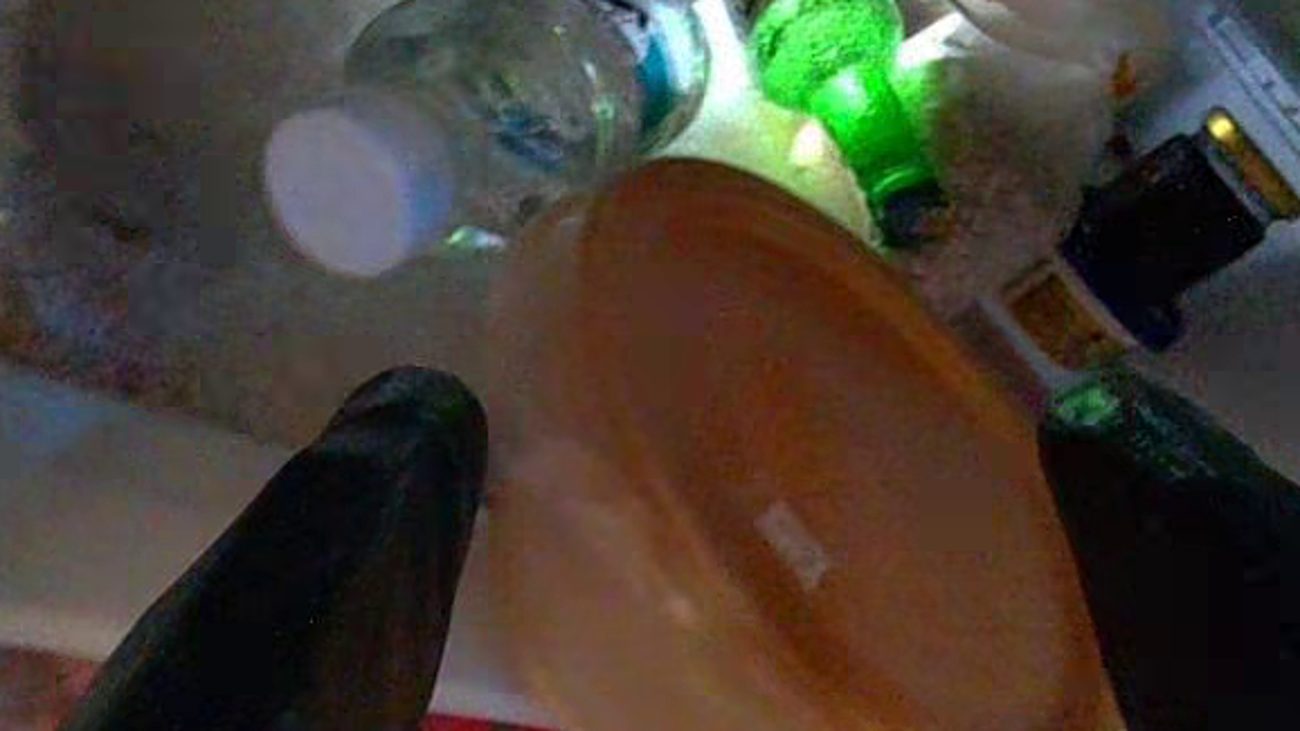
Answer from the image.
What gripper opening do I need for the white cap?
33 millimeters.
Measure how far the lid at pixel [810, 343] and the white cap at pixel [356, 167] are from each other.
92 millimeters.
